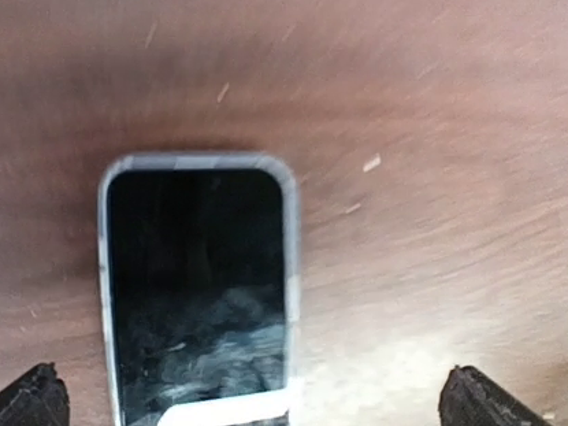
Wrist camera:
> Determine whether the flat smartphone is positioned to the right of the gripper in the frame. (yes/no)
No.
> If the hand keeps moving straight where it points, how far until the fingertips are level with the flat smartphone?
7.4 cm.
